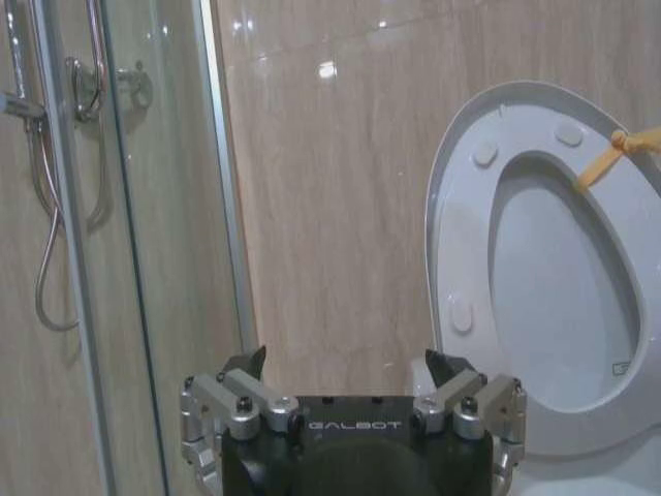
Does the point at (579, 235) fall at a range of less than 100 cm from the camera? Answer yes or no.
Yes
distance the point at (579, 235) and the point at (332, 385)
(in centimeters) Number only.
57.3
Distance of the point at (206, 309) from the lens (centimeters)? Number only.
73.4
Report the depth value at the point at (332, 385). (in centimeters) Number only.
84.2
